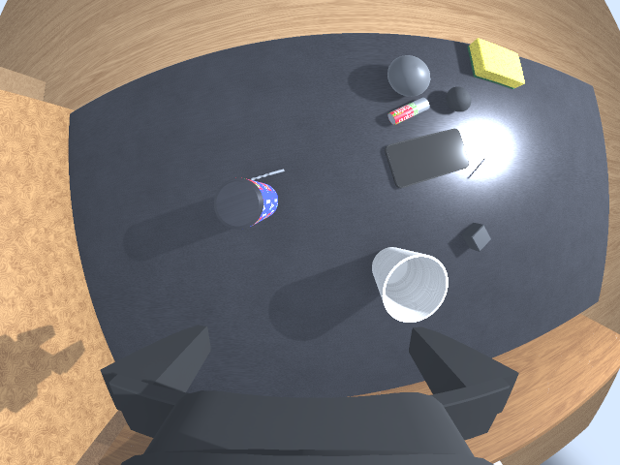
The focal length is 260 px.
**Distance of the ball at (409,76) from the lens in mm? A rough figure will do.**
298 mm.

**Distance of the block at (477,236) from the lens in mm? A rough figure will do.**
360 mm.

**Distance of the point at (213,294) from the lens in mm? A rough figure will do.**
404 mm.

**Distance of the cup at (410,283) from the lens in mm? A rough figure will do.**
372 mm.

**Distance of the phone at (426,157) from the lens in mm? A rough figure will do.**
366 mm.

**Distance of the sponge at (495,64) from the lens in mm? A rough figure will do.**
308 mm.

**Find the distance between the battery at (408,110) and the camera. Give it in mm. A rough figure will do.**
343 mm.

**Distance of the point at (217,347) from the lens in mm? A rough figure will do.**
420 mm.

